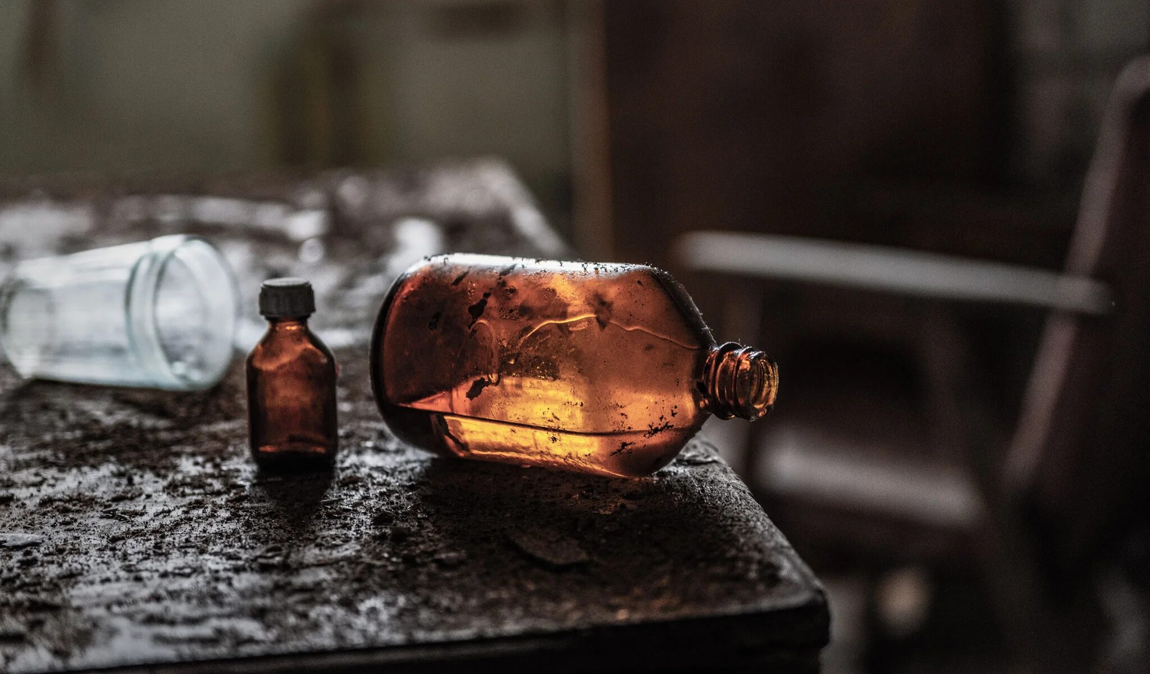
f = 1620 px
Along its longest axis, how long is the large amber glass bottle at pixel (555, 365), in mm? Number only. 148
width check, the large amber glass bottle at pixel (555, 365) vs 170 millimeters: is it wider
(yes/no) no
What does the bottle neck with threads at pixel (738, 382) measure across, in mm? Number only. 27
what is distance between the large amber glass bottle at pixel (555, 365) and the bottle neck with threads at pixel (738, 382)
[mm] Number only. 67
